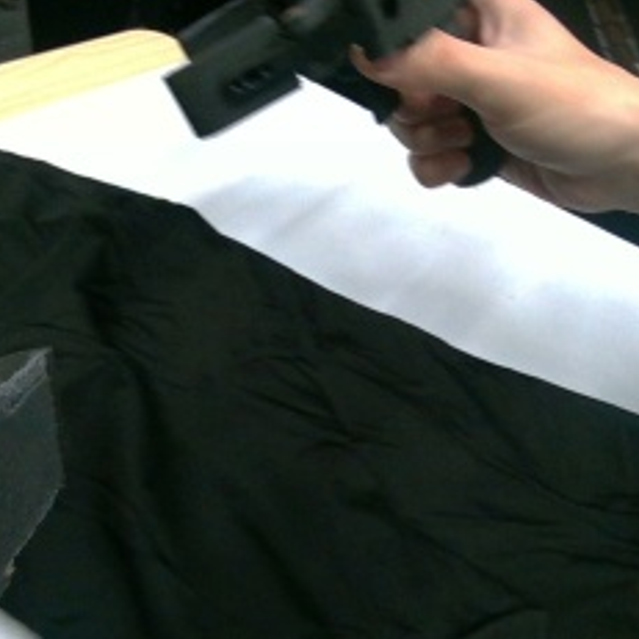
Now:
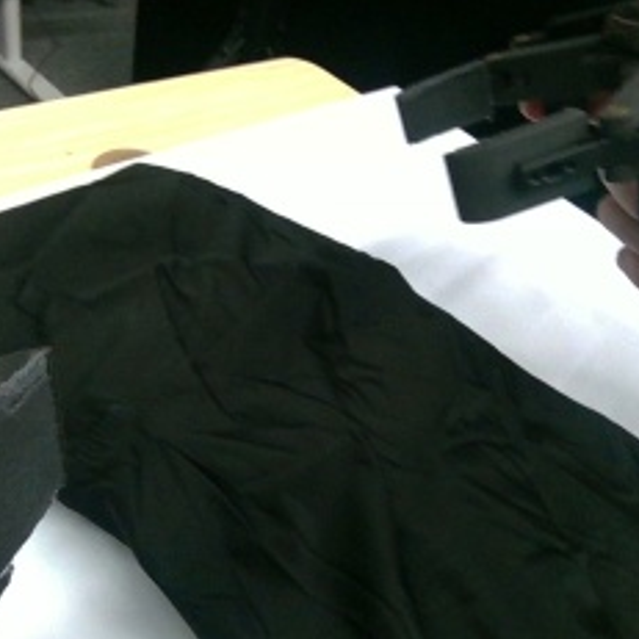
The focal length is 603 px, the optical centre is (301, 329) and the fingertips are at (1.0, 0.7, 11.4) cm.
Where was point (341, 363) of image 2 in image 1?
[129, 302]
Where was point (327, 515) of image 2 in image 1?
[81, 433]
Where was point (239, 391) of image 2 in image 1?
[6, 337]
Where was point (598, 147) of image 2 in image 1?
[288, 49]
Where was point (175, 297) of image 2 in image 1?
out of view
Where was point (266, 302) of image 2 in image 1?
[48, 255]
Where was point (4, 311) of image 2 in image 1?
out of view
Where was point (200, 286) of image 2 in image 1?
out of view
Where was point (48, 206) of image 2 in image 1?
out of view
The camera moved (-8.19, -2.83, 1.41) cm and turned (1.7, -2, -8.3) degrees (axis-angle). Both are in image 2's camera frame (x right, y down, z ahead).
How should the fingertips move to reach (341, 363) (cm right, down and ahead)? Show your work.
In image 1: (129, 302)
Lens distortion: small
Without the rotation = (129, 302) rotated by (-1.7, 2, 8.3) degrees = (156, 297)
Shift in x = 156 - 341 = -185 px
Pixels from centre = 156 - 301 = -145 px
Depth = (focal length · move right - pixels from centre · move ahead) / shift = (603 · (-8.19) - (-145) · 1.41) / (-185) = (-4938.57 - (-204.45)) / (-185) = -4734.12 / (-185) = 25.6 cm
Right of the camera = (x - centre x) · depth / focal length = (341 - 301) · 25.6 / 603 = 1.7 cm
Down from the camera = (y - centre y) · depth / focal length = (363 - 329) · 25.6 / 603 = 1.4 cm
Offset = (right, down, depth) - fingertips = (1.7, 1.4, 25.6) - (1.0, 0.7, 11.4) = (0.7, 0.7, 14.2) cm
Between the fingers? no
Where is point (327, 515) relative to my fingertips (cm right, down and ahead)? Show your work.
In image 1: (81, 433)
Lens distortion: small
Without the rotation = (81, 433) rotated by (-1.7, 2, 8.3) degrees = (90, 419)
Shift in x = 90 - 327 = -237 px
Pixels from centre = 90 - 301 = -211 px
Depth = (focal length · move right - pixels from centre · move ahead) / shift = (603 · (-8.19) - (-211) · 1.41) / (-237) = (-4938.57 - (-297.51)) / (-237) = -4641.06 / (-237) = 19.6 cm
Right of the camera = (x - centre x) · depth / focal length = (327 - 301) · 19.6 / 603 = 0.8 cm
Down from the camera = (y - centre y) · depth / focal length = (515 - 329) · 19.6 / 603 = 6.0 cm
Offset = (right, down, depth) - fingertips = (0.8, 6.0, 19.6) - (1.0, 0.7, 11.4) = (-0.2, 5.3, 8.2) cm
Between the fingers? no
